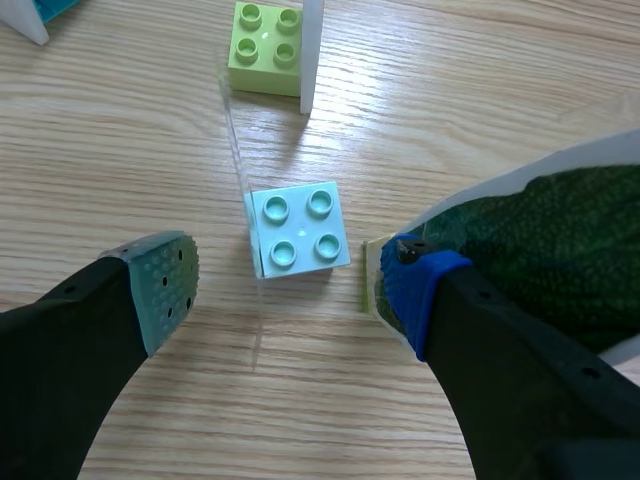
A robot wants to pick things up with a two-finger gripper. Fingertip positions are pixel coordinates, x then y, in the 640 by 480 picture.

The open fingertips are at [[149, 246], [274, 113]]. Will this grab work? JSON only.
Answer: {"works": false, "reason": "misses"}

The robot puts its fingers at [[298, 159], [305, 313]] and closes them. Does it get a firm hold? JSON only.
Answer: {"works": true}

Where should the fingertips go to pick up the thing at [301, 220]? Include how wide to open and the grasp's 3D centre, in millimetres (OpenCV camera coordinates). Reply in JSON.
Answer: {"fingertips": [[295, 163], [301, 310]], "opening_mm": 68, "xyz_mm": [-12, -1, 178]}

